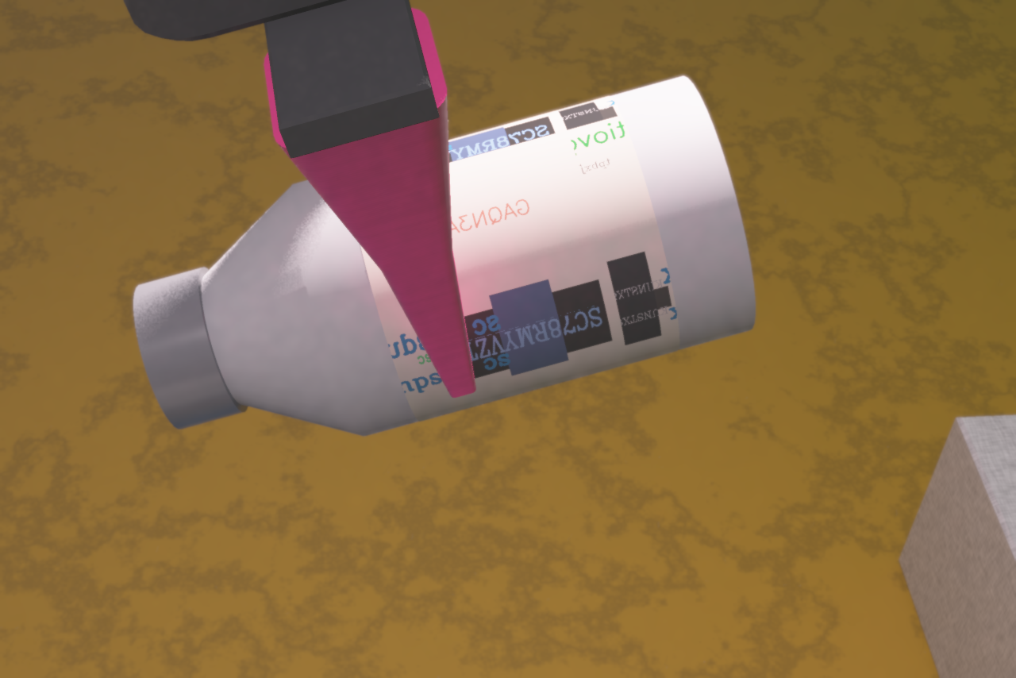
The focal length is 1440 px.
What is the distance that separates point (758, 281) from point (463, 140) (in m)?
1.781

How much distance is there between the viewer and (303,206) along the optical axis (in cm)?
26.8

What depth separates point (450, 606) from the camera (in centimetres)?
161.5

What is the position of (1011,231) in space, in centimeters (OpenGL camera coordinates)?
(74.4, 15.9, -212.2)

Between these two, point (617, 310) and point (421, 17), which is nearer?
point (421, 17)

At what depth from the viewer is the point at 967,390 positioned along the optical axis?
1889 mm

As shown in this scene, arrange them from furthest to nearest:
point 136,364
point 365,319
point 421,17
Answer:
point 136,364
point 365,319
point 421,17

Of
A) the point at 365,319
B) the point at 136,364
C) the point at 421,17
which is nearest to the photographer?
the point at 421,17

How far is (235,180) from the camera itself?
6.965 ft

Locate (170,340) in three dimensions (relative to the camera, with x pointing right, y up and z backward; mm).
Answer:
(-64, 0, -271)

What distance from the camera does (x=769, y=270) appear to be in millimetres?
2037

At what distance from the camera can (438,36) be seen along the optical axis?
2414mm

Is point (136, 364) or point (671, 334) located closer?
point (671, 334)

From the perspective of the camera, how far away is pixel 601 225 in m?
0.259

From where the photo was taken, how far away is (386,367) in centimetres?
26.4

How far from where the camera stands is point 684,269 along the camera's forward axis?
0.859 feet

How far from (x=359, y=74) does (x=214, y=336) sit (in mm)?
97

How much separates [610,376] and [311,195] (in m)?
1.617

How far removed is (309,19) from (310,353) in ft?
0.264

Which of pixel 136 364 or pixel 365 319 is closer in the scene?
pixel 365 319

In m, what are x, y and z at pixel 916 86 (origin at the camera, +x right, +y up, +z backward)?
(0.675, 0.418, -2.374)

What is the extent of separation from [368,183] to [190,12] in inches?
1.31
